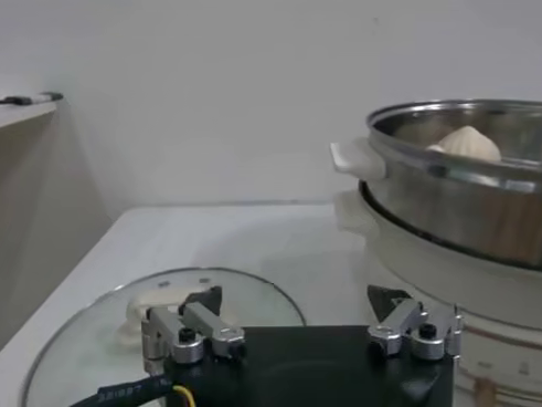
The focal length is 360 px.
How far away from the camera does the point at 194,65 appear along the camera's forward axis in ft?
2.03

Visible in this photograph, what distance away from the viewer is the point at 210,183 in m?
0.70

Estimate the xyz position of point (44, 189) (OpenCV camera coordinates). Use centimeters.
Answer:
(-43.6, -2.7, 70.2)

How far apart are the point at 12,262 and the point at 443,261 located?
83.1 centimetres

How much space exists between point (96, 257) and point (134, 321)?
0.23 m

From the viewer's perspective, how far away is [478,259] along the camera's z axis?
262 mm

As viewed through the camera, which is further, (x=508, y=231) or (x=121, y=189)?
(x=121, y=189)

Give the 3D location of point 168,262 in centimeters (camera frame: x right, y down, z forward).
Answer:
(-15.0, 8.6, 53.3)

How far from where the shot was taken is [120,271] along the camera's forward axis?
20.31 inches

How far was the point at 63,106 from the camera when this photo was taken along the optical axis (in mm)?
648

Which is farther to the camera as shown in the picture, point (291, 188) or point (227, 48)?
point (291, 188)

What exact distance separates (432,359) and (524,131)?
40.3 cm

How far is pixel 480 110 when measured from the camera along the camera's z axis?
1.459ft

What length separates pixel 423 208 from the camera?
0.29 meters

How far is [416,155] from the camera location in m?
0.28

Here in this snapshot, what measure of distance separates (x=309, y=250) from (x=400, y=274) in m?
0.23

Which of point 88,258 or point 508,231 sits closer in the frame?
point 508,231
